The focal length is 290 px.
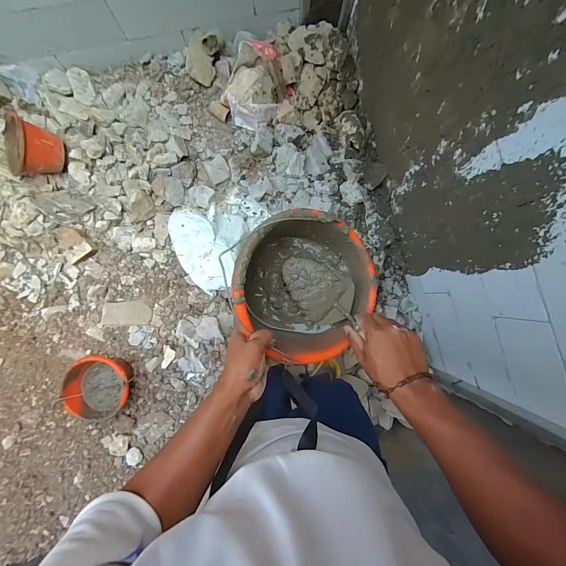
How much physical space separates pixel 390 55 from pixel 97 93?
131.8cm

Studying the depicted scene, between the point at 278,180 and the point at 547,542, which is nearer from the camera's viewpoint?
the point at 547,542

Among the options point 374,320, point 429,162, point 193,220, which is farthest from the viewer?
point 193,220

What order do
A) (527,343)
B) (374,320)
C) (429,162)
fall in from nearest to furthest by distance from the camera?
(374,320)
(527,343)
(429,162)

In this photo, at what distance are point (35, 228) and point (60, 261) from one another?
20.0 centimetres

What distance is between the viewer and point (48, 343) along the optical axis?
1.30m

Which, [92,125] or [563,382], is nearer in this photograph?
[563,382]

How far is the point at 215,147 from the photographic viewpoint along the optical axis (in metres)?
1.46

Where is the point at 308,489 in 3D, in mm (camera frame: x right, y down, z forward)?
(25, 206, 294)

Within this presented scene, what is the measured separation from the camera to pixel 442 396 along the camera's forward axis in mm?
370

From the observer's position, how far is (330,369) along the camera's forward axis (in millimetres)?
1299

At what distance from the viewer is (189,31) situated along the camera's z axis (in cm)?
136.6

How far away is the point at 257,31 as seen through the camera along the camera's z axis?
1429mm

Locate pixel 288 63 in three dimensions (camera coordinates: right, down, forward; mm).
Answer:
(24, -1028, 1381)

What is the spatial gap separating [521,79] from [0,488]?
7.393 feet

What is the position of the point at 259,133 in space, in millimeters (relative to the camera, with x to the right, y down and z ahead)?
(-111, -711, 1403)

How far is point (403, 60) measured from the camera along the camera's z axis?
3.463 ft

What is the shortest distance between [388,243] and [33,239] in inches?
65.13

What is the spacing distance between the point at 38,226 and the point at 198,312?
83.9 centimetres

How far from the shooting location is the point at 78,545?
252mm

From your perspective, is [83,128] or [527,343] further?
[83,128]

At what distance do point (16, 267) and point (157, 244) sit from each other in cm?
64.4

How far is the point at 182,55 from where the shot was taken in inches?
56.20
